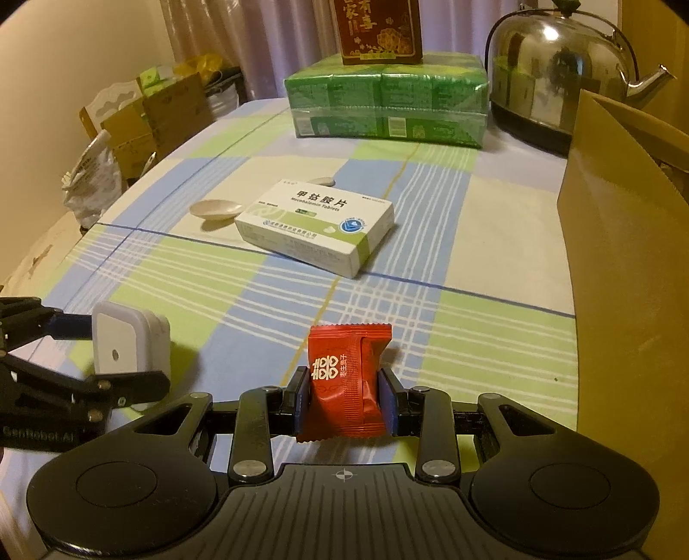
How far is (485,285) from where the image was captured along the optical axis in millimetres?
214

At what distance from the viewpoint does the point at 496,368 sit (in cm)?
17.3

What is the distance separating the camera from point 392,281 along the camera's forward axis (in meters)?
0.227

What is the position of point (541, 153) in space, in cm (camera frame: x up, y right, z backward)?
(19.3, 26.8, -34.1)

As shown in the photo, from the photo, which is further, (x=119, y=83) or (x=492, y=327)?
(x=119, y=83)

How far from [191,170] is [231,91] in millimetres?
1133

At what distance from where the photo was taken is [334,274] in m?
0.239

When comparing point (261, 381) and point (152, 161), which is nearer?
point (261, 381)

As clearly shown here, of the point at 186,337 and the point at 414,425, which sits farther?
the point at 186,337

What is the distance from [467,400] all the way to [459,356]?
0.094ft

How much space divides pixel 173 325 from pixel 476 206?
0.280 metres

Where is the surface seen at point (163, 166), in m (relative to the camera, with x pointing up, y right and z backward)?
(0.219, -0.299, -0.449)

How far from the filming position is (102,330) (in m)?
0.152

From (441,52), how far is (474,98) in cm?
20.4

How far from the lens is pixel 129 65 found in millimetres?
1083

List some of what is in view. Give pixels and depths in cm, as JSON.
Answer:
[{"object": "red candy packet", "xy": [346, 379], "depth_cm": 12.2}]

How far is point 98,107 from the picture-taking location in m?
0.884

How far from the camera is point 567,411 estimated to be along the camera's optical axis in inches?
5.75
